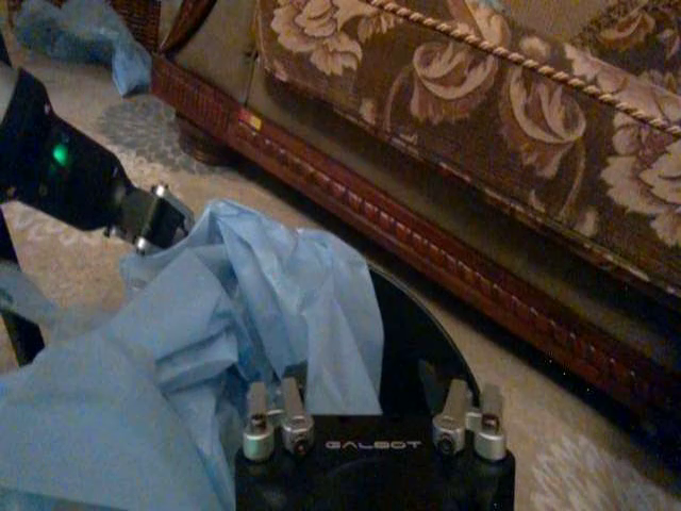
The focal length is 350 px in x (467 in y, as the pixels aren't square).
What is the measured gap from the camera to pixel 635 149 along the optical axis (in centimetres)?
52.3

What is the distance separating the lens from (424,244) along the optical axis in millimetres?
754

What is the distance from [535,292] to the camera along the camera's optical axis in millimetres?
705

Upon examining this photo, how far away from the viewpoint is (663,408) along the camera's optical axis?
67.3cm

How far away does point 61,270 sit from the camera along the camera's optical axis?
535mm

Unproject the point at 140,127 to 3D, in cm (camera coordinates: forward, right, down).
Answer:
(94.1, -55.6, -27.8)

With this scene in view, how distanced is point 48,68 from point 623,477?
5.235 ft

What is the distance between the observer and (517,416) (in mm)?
688

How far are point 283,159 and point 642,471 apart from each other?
923 mm

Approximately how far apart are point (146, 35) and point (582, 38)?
4.806ft

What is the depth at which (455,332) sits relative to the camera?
31.76 inches

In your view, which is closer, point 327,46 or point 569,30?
point 327,46

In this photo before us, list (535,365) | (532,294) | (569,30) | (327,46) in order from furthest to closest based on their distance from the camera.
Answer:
(569,30) > (535,365) > (532,294) > (327,46)

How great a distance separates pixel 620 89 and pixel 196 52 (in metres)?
0.852

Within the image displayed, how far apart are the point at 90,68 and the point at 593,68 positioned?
1312mm

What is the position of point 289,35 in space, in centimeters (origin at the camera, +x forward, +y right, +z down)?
(64.9, -10.1, -32.0)

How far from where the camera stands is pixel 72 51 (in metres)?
1.033

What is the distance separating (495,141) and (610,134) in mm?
165

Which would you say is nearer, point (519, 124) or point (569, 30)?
point (519, 124)

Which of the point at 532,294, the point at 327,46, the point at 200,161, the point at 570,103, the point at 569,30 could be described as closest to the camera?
the point at 570,103

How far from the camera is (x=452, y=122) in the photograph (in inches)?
23.34

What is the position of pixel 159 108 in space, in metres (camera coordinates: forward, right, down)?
(1.062, -0.571, -0.358)

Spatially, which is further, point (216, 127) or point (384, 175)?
point (216, 127)
